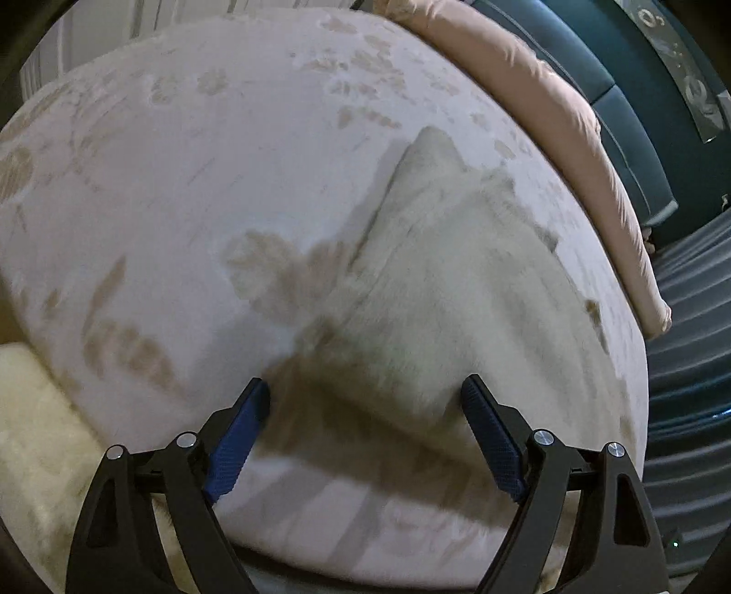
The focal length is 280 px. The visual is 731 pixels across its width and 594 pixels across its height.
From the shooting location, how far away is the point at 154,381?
9.2 centimetres

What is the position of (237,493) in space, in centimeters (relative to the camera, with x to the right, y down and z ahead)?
(-5.6, 8.2, 9.4)

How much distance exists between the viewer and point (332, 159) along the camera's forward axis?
0.171 metres

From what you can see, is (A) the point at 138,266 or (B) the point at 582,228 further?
(B) the point at 582,228

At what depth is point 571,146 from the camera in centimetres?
52.9

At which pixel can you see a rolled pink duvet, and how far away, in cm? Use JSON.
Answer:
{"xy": [571, 119], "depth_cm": 47.5}

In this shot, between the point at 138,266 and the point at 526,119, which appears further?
the point at 526,119

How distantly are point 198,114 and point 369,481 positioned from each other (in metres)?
0.246

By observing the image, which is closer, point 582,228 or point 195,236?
point 195,236

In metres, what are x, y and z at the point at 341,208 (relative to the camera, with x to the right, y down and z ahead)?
(-0.015, -0.058, 0.162)

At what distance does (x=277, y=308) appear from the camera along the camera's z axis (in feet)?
0.412

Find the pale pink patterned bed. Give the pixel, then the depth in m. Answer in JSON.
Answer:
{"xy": [205, 173], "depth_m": 0.124}

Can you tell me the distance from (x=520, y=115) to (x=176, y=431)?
87.6 cm

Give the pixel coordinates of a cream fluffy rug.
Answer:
(32, 420)

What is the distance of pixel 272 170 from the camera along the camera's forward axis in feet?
0.475

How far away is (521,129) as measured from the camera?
537 millimetres

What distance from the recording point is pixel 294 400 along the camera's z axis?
0.118 m

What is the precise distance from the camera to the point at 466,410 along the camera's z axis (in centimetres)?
11.8

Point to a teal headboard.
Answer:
(594, 60)

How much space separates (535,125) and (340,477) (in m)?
0.855

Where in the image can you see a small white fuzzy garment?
(438,274)

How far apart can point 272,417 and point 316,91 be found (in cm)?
24.6
